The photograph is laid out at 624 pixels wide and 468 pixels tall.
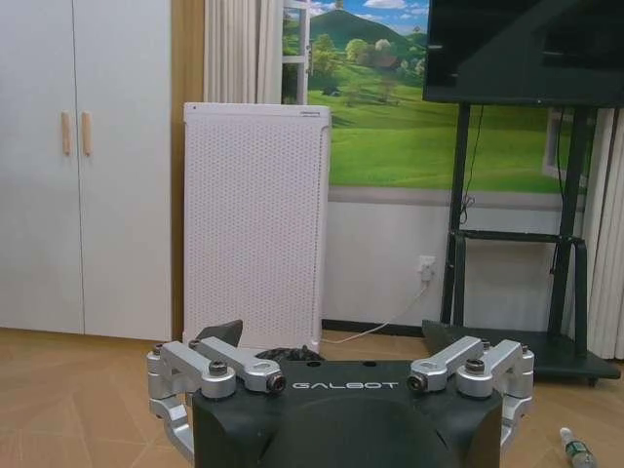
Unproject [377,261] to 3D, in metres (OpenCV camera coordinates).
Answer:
(0.344, 0.114, 2.036)

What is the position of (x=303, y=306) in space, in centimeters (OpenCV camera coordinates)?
(-3.7, 27.0, 155.9)

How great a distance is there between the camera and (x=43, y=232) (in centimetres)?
168.3

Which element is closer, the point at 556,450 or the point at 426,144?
the point at 556,450

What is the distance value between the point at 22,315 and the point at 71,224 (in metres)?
0.515

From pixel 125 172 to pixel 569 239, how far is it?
6.311 feet

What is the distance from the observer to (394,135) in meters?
1.927

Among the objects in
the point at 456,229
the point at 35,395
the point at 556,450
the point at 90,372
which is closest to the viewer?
the point at 556,450

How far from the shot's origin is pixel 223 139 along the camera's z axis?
1.492 metres

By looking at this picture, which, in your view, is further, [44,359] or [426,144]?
[426,144]

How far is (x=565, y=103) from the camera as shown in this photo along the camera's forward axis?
1592 mm

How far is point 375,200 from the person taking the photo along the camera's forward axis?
198.8 cm

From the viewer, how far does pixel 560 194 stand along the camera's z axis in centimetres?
186.9

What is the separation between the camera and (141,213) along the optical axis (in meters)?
1.616

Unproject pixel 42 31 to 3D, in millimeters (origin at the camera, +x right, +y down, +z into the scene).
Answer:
(-1099, -850, 1544)

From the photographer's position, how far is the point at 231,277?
157.5 cm

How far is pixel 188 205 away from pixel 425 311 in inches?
51.74

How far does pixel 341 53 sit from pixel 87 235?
147.2 cm

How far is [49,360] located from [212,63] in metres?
1.516

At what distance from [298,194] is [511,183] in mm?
1120

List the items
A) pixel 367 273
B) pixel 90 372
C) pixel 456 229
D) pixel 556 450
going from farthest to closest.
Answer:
1. pixel 367 273
2. pixel 456 229
3. pixel 90 372
4. pixel 556 450

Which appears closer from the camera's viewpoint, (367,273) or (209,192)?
(209,192)

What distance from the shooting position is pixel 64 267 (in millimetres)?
1698
